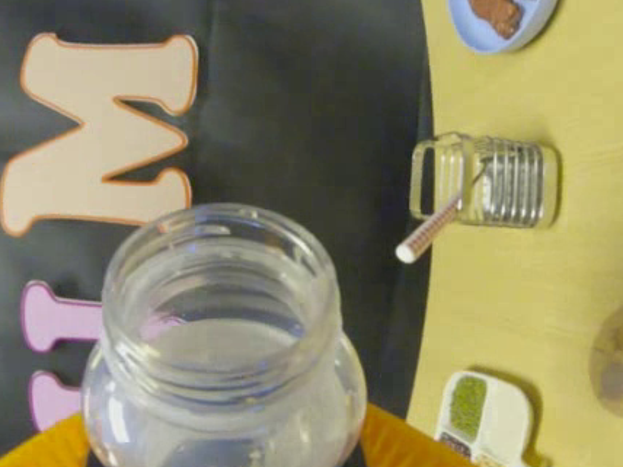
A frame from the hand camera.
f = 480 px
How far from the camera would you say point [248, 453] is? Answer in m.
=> about 0.092 metres
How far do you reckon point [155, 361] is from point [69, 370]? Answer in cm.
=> about 70.5 centimetres
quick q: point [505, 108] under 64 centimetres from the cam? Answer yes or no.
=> yes
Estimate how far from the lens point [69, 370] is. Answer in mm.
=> about 653 millimetres
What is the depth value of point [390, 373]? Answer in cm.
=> about 71.9 centimetres
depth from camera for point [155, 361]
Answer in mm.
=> about 81 millimetres
